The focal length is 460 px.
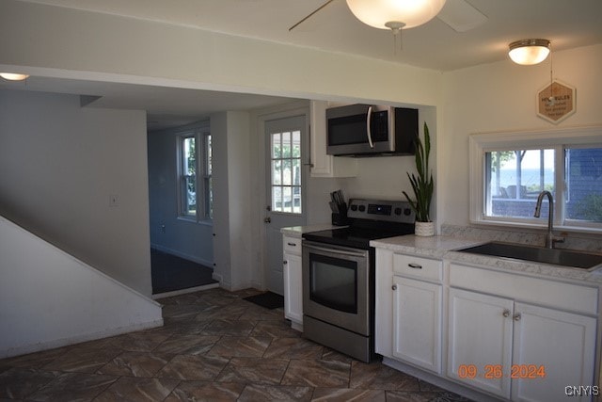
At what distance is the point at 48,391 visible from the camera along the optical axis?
2.99 metres

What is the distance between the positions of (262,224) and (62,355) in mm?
2464

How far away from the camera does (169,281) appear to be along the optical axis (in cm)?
572

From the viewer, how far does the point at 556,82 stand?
285cm

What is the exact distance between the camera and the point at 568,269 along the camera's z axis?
2271 mm

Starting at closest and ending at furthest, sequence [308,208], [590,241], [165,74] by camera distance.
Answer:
[165,74] → [590,241] → [308,208]

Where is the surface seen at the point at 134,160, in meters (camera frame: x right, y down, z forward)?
(-1.80, -0.44, 4.96)

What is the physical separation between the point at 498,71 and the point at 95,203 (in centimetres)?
396

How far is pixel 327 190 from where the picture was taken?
4.46m

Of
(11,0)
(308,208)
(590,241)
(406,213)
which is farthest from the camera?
(308,208)

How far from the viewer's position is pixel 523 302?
245cm

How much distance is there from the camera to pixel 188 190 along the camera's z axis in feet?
23.7

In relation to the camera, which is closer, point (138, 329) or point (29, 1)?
point (29, 1)

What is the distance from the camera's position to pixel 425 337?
295cm

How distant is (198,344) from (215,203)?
218 centimetres

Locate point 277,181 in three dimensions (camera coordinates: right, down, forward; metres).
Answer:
(-0.27, -0.22, 5.16)

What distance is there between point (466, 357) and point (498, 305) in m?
0.41

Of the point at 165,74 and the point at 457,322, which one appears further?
the point at 457,322

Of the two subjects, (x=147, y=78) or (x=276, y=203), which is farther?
(x=276, y=203)

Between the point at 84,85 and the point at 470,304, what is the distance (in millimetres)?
3216

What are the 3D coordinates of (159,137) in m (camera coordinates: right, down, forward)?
(-2.38, -1.06, 7.74)

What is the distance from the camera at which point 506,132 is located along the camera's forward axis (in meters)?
3.11

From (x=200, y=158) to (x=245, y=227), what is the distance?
1.67 meters
